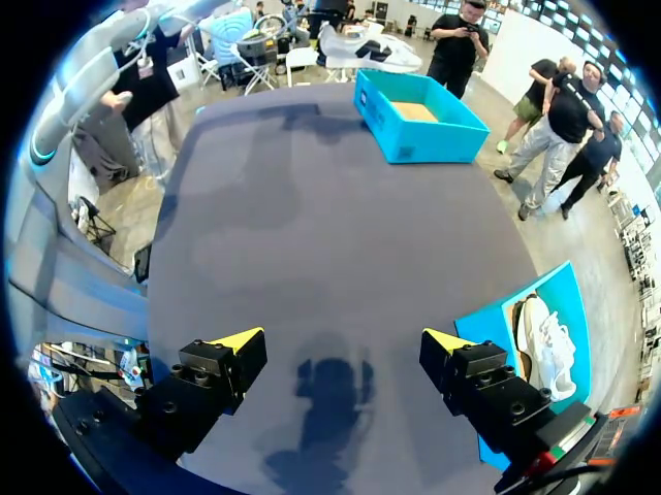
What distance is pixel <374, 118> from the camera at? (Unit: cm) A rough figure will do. 53
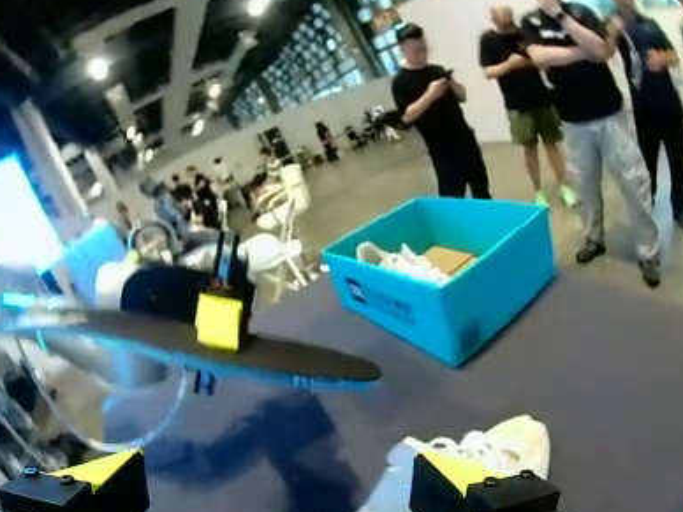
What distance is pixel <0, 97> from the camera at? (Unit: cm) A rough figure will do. 398
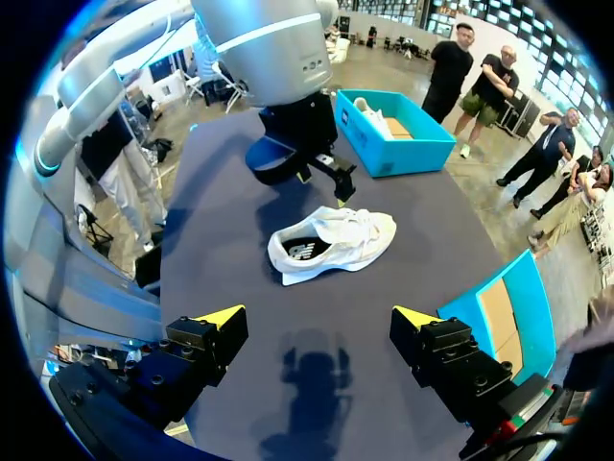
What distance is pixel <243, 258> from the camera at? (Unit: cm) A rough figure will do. 44
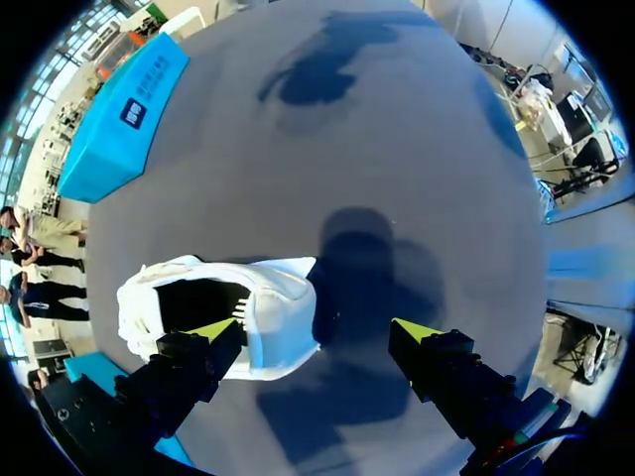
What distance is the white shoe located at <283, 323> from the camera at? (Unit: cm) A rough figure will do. 10
